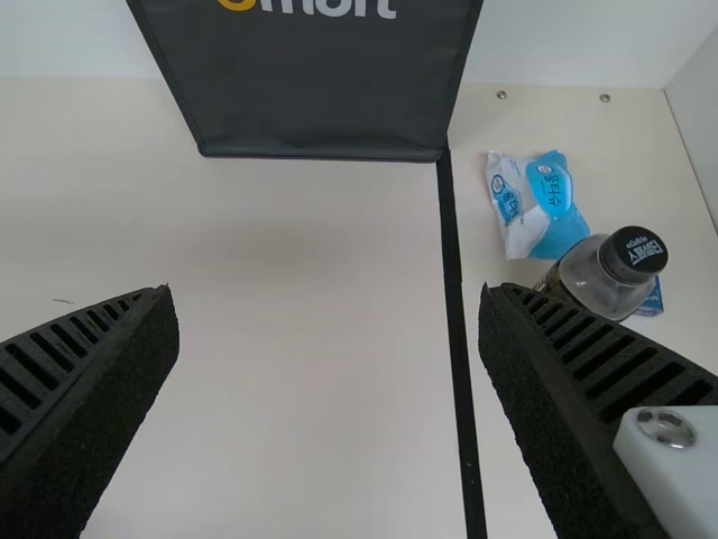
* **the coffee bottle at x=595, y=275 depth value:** 0.325 meters.
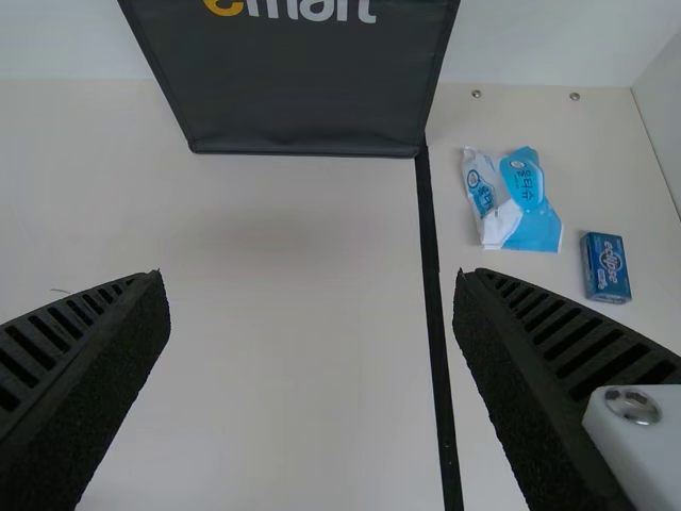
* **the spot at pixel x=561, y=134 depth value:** 0.560 meters.
